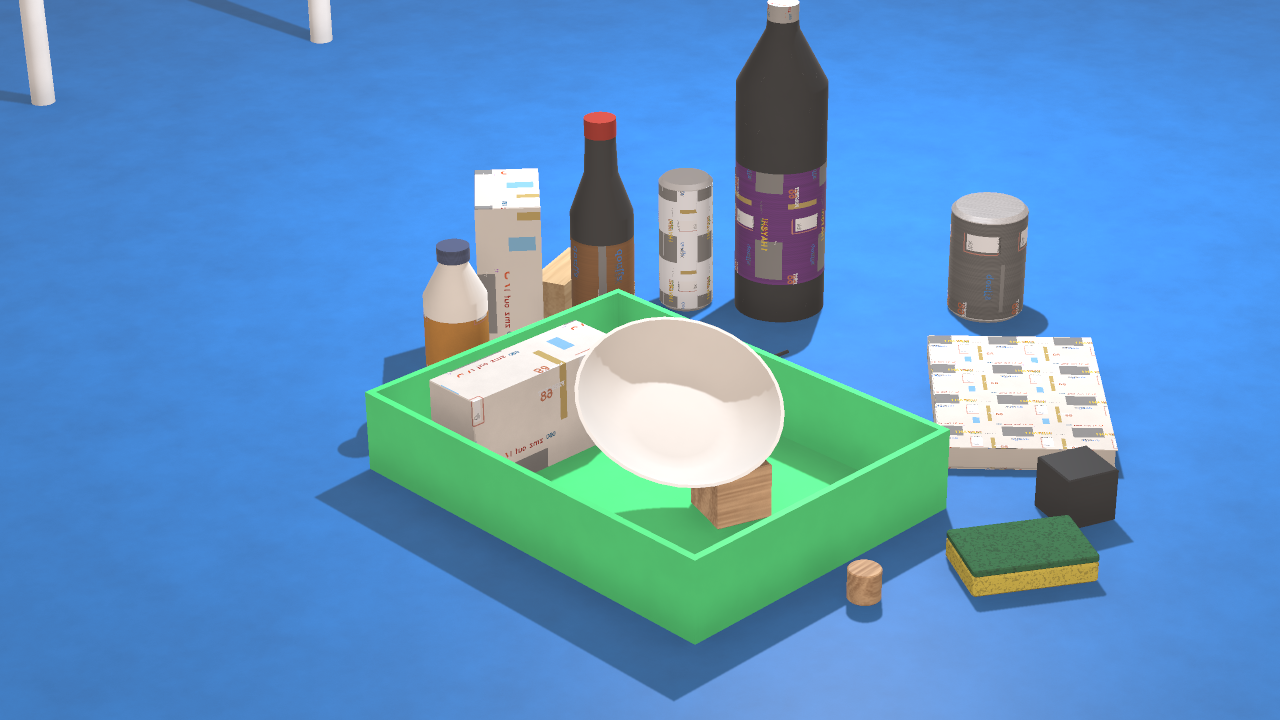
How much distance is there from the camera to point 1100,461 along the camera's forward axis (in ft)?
6.837

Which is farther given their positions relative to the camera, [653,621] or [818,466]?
[818,466]

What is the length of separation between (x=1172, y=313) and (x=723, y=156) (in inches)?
23.82

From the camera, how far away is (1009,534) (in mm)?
2025

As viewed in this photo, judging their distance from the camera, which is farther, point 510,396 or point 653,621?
point 510,396

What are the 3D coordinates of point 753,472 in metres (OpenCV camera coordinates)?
(0.094, 0.093, 2.071)

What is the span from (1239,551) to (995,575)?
21.8 centimetres

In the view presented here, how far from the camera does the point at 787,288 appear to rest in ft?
7.972

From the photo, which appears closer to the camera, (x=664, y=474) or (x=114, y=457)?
(x=664, y=474)

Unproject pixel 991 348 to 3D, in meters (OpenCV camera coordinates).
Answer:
(0.328, -0.011, 2.340)

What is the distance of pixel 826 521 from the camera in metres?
1.999

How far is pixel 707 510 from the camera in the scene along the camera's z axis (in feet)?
6.858

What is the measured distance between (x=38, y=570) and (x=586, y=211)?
607 mm

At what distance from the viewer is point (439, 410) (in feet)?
6.987

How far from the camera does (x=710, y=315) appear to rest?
8.076 feet

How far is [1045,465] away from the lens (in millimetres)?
2085

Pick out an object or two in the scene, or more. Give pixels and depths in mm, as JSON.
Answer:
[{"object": "bowl", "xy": [679, 402], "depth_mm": 2110}, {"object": "bottle", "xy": [780, 173], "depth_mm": 2377}]

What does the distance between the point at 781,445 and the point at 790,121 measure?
0.332 m
